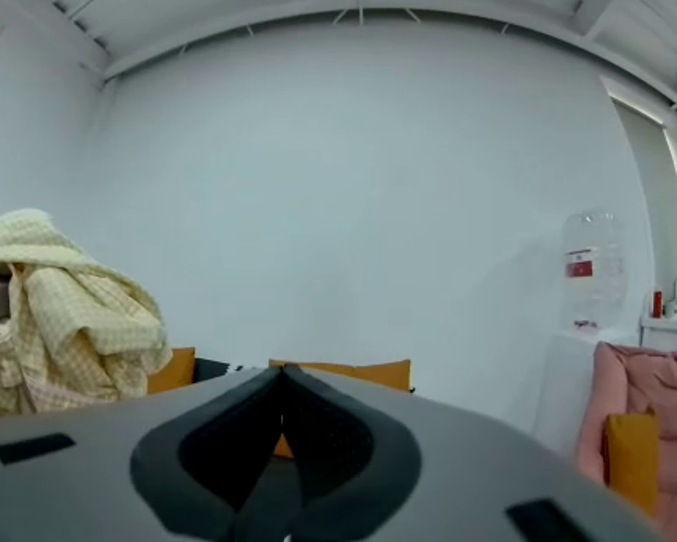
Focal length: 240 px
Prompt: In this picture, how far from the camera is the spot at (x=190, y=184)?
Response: Roughly 996 mm from the viewpoint.

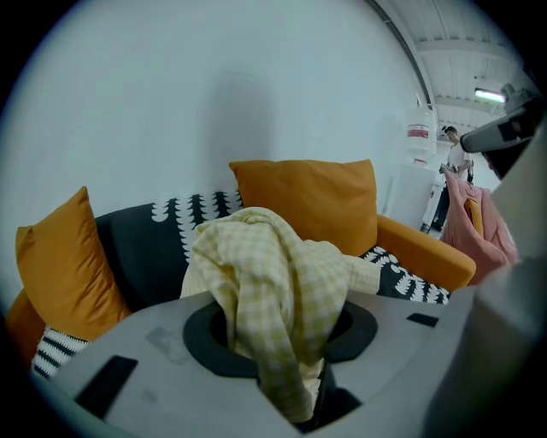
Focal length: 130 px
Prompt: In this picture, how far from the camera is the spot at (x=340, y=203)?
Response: Roughly 323 mm from the viewpoint.

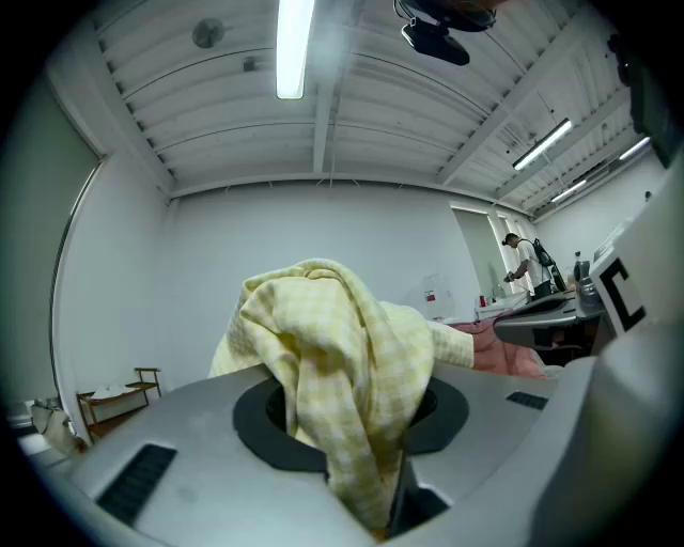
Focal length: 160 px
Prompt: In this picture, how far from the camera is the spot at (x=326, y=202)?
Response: Roughly 1729 mm from the viewpoint.

